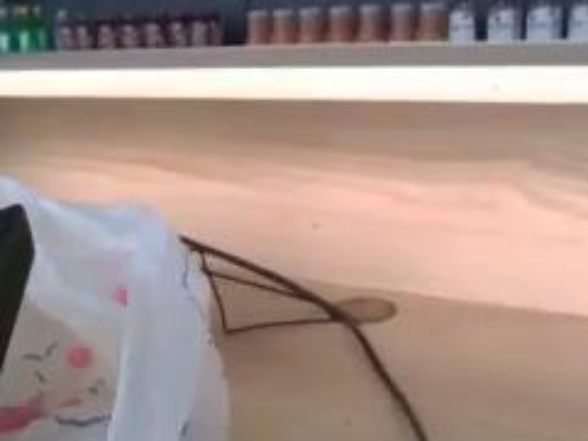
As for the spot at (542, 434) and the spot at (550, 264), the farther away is the spot at (550, 264).
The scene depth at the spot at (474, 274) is 0.57 m.
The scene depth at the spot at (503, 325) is 0.53 m.
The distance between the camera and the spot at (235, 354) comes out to 0.53 m.
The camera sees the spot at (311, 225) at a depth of 0.62 m.
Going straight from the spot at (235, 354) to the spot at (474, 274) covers 0.18 m.
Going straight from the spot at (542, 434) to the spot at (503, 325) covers 0.13 m.
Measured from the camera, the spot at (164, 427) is 0.30 m away.
